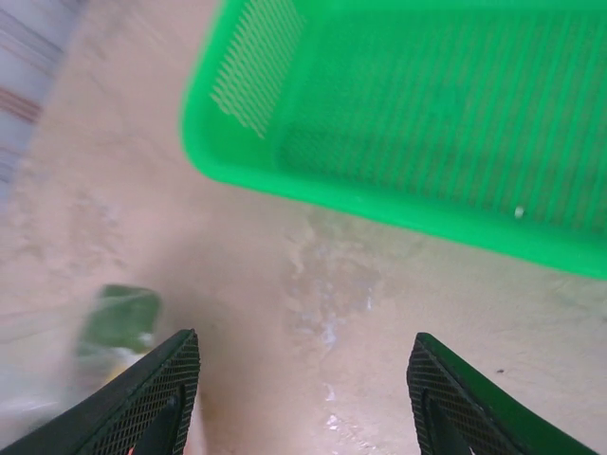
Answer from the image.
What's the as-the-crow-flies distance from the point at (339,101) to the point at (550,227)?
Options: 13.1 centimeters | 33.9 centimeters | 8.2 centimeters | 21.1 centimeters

21.1 centimeters

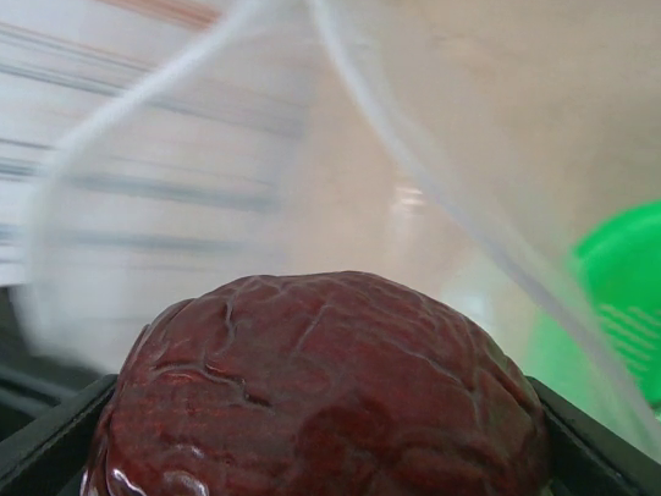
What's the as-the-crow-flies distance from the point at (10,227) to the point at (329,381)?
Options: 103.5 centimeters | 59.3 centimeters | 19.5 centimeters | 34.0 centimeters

59.3 centimeters

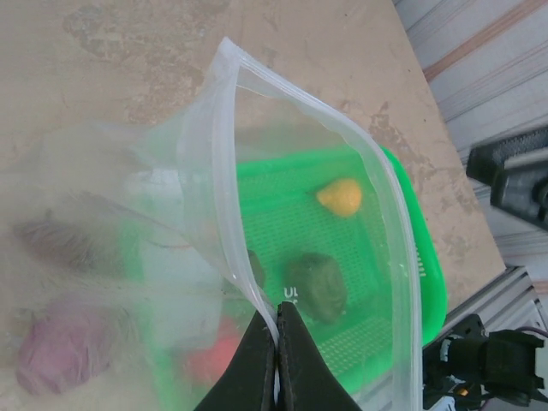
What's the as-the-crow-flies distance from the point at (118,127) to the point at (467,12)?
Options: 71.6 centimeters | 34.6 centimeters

71.6 centimeters

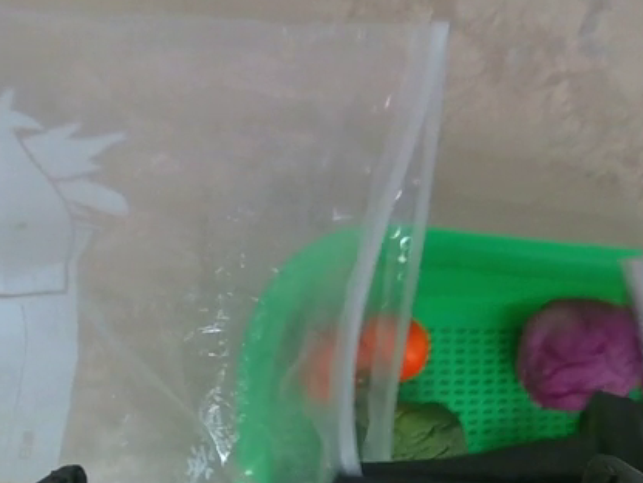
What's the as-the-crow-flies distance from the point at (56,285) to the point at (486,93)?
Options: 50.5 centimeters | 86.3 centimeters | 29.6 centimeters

29.6 centimeters

